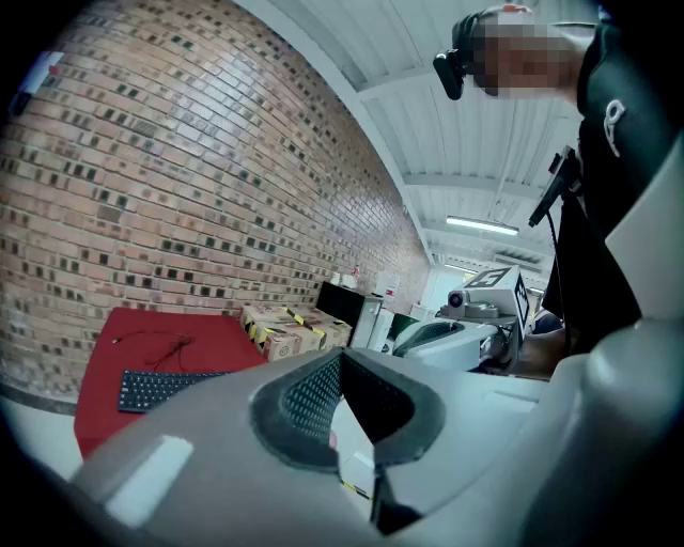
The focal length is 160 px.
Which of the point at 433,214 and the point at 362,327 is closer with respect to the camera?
the point at 362,327

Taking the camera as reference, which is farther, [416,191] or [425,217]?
[425,217]

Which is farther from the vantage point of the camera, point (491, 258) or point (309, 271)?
point (491, 258)

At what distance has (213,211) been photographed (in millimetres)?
613

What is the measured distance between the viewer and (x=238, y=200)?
27.24 inches

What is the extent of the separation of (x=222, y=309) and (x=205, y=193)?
59.4 cm

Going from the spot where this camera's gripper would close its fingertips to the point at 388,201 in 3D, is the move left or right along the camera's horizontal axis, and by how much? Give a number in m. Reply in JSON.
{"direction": "right", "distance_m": 0.596}

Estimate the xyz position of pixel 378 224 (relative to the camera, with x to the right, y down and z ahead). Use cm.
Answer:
(45.2, -55.7, 187.3)

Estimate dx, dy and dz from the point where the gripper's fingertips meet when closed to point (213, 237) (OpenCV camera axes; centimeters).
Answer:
(-62.1, -21.3, 53.6)

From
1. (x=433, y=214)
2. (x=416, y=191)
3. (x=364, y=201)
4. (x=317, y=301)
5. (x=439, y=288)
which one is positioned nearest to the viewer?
(x=317, y=301)

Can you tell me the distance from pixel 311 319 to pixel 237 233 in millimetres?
688

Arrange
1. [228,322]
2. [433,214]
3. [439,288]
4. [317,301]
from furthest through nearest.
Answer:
[439,288]
[433,214]
[317,301]
[228,322]

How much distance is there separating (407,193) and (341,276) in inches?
79.06

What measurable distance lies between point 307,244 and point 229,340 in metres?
0.77

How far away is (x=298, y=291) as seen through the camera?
1.17 meters

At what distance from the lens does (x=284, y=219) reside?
93.0 centimetres

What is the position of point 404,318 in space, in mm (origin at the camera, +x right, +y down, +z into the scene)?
(1320, 1003, 3165)

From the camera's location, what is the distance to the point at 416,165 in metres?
2.01

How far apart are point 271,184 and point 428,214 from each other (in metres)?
3.56

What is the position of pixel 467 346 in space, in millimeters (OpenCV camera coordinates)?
(90, 54, 92)

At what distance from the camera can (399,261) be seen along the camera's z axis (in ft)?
9.21

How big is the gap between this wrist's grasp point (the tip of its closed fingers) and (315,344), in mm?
791

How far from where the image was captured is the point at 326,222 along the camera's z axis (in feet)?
3.96

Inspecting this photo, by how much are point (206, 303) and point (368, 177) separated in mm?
1660

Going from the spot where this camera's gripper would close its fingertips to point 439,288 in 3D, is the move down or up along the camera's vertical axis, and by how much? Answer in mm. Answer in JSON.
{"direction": "down", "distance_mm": 605}

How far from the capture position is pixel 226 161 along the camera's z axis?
1.903 feet

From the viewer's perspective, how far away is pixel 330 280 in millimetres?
1428
